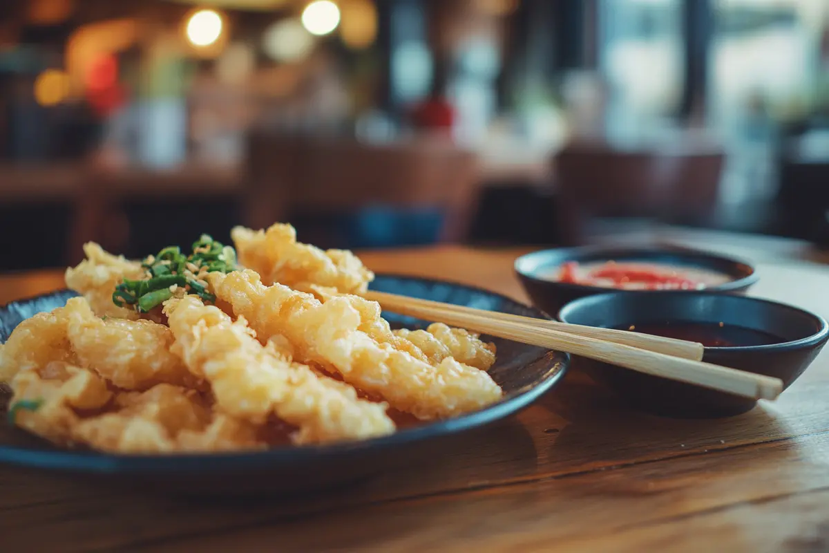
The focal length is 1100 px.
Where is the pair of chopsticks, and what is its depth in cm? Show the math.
Position in the image: (595, 344)
Endpoints: (363, 294), (780, 387)
Size in the image = √((780 − 363)² + (387 − 294)²) = 427 px
Actual size ≈ 15.7 cm
Distance = focal length × actual size ÷ size in the image = 1100 × 15.7 ÷ 427 = 40.4 cm
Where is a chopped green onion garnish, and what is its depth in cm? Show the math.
Position in the image: (175, 274)
Endpoints: (113, 301), (233, 249)
Size in the image = √((233 − 113)² + (301 − 249)²) = 131 px
Actual size ≈ 5.2 cm
Distance = focal length × actual size ÷ size in the image = 1100 × 5.2 ÷ 131 = 43.7 cm
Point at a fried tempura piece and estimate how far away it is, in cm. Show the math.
Position in the image: (355, 348)
Endpoints: (208, 278), (486, 404)
Size in the image = √((486 − 208)² + (404 − 278)²) = 305 px
Actual size ≈ 10.9 cm
Distance = focal length × actual size ÷ size in the image = 1100 × 10.9 ÷ 305 = 39.3 cm
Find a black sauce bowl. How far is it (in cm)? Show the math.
Position in the image: (669, 256)
Endpoints: (518, 276), (751, 266)
Size in the image = √((751 − 518)² + (276 − 266)²) = 233 px
Actual size ≈ 12.1 cm
Distance = focal length × actual size ÷ size in the image = 1100 × 12.1 ÷ 233 = 57.1 cm
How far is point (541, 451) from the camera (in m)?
0.407
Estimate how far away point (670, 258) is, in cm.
60.2
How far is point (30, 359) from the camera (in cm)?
40.1
